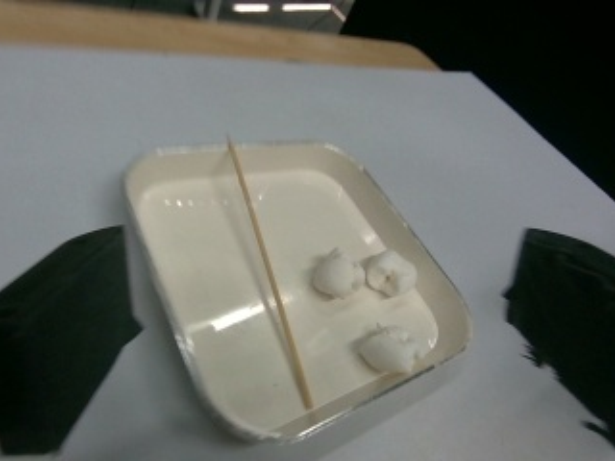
**Question:** Report the depth value at pixel <260, 237>.
**Answer:** 22.0 centimetres

**Question:** What is the distance between the camera and pixel <279, 45>?
**Answer:** 42.0 centimetres

**Question:** Say which is nearer to the lens: pixel <358, 216> or pixel <112, 317>.
**Answer:** pixel <112, 317>

**Question:** is the camera less than 30 centimetres away from pixel <500, 169>
Answer yes or no.
**Answer:** no

**Question:** Where along the depth axis is pixel <308, 227>, counting from the camera?
**Answer:** 24.2 centimetres

